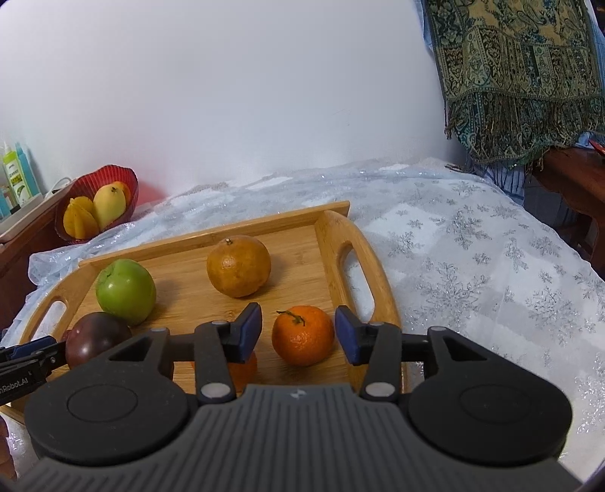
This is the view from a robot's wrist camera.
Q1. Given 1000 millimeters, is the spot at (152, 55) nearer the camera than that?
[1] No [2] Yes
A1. [2]

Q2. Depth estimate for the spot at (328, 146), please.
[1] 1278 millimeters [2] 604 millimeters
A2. [2]

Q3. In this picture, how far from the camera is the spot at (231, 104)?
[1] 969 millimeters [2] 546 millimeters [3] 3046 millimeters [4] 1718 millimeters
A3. [2]

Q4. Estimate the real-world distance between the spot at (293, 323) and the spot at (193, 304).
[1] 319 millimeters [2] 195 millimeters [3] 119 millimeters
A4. [3]

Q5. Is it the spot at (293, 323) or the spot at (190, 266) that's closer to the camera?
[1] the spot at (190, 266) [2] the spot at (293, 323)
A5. [2]

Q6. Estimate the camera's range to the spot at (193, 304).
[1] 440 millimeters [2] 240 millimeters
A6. [2]

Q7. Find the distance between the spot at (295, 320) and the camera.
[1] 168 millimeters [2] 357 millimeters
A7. [1]

